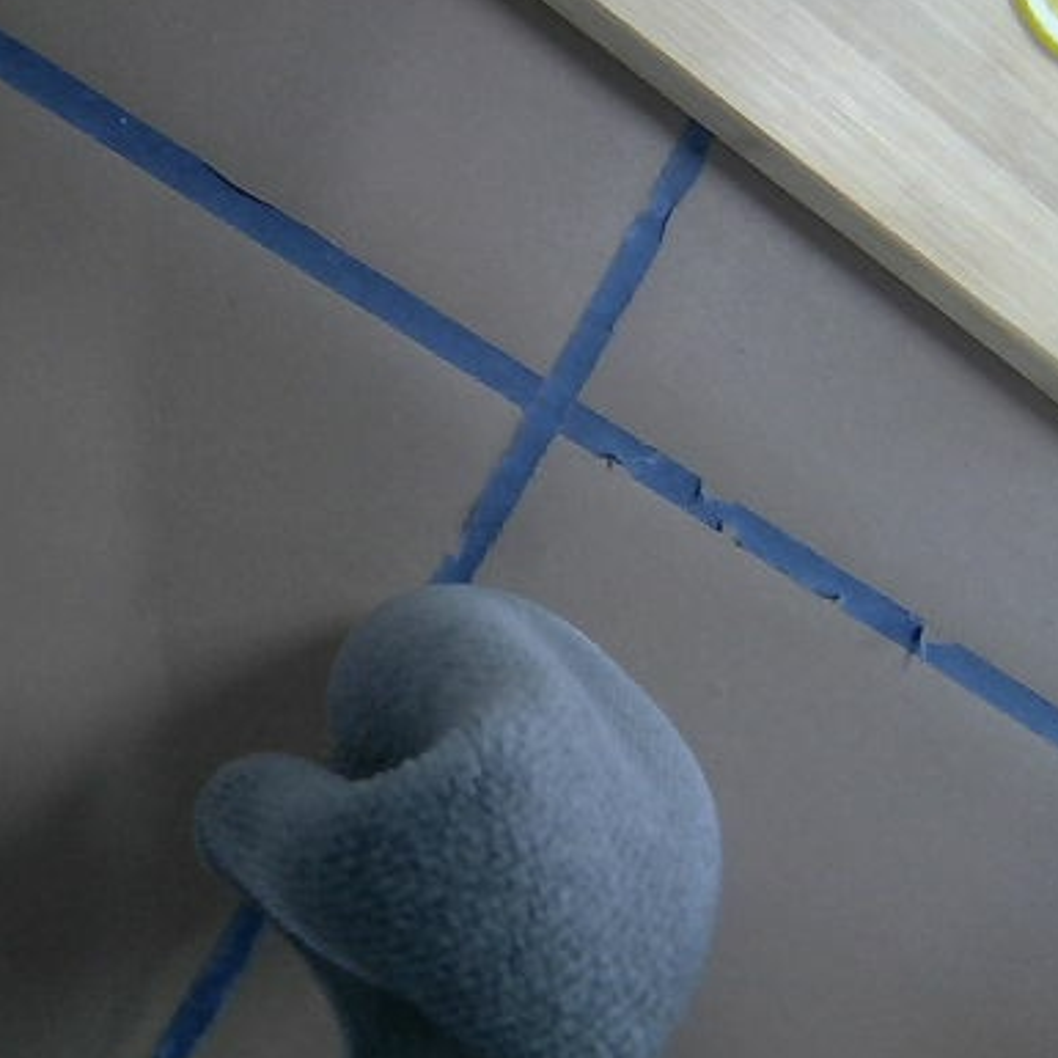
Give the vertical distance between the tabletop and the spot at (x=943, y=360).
0.0 centimeters
